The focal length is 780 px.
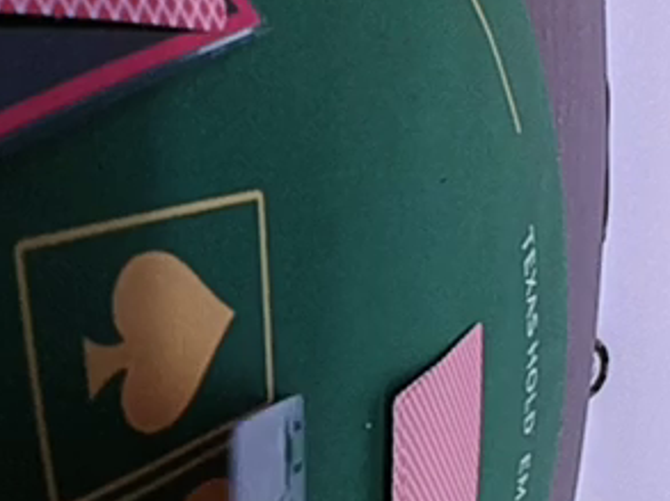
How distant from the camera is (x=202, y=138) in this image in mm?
129

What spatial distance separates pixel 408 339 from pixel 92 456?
0.10 metres

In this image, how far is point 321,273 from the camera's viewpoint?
0.16 m

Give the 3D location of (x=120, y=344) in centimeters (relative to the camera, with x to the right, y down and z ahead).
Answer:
(-3.3, 1.4, 11.6)

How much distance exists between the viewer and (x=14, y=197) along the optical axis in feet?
0.32

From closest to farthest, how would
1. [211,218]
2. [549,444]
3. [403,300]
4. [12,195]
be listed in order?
[12,195] < [211,218] < [403,300] < [549,444]

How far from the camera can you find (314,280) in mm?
161

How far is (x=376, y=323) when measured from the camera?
0.611 ft

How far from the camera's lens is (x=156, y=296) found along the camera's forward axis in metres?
0.12

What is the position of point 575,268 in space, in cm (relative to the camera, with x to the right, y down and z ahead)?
(11.3, 0.7, 35.3)

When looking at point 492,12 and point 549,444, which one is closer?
point 492,12

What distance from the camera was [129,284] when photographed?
117 millimetres

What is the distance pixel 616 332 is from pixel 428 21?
0.966ft

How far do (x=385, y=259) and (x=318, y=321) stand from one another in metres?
0.03

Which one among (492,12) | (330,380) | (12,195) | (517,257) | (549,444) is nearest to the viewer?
(12,195)

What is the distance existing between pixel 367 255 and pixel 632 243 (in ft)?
0.97

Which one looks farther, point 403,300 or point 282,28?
point 403,300

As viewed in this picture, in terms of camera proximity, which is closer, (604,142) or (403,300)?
(403,300)

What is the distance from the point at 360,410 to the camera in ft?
0.60

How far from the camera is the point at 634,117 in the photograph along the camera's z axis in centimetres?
41.7

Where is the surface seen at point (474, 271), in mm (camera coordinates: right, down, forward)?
(43, 6, 237)

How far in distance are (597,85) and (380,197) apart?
23.6 centimetres

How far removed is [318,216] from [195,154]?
4.0 cm
